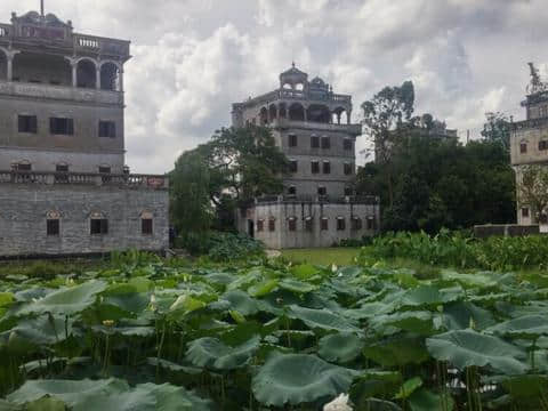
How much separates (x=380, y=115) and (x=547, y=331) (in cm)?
5289

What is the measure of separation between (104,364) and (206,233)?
32303mm

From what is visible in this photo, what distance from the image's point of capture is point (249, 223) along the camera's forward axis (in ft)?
166

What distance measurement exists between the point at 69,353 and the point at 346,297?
3.31 m

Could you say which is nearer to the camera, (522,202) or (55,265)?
(55,265)

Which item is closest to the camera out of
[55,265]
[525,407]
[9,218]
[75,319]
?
[525,407]

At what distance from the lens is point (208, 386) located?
4.48 meters

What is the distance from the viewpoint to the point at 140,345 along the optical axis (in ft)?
16.8

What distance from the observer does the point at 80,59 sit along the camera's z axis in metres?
34.4

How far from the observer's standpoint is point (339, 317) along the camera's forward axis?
488 cm

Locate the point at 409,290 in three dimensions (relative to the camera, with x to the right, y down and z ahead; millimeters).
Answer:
(1122, 705, 5320)

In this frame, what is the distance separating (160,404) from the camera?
2.92 m

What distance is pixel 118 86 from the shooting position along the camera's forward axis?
3578 cm

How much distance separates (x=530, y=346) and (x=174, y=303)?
2500mm

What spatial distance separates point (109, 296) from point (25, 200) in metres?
28.3

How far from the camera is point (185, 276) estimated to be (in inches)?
321

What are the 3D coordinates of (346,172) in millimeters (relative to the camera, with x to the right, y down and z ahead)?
(6411, -2876, 56789)

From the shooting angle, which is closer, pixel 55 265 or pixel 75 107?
pixel 55 265

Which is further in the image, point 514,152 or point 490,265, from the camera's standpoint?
point 514,152

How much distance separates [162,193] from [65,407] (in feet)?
104

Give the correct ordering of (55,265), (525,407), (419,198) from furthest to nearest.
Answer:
1. (419,198)
2. (55,265)
3. (525,407)

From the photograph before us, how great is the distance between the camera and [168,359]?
4.98 meters

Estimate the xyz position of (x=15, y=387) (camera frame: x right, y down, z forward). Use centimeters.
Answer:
(-173, 122, 434)
